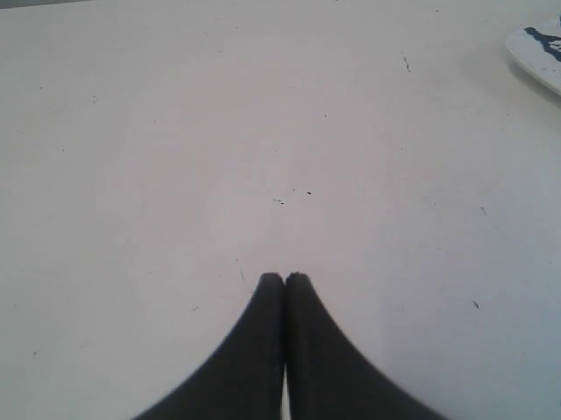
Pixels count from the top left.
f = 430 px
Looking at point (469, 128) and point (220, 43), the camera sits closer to point (469, 128).
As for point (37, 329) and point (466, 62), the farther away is point (466, 62).
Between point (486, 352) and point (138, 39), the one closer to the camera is point (486, 352).
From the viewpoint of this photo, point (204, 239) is 30 centimeters away.
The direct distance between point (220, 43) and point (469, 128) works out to 30 centimeters.
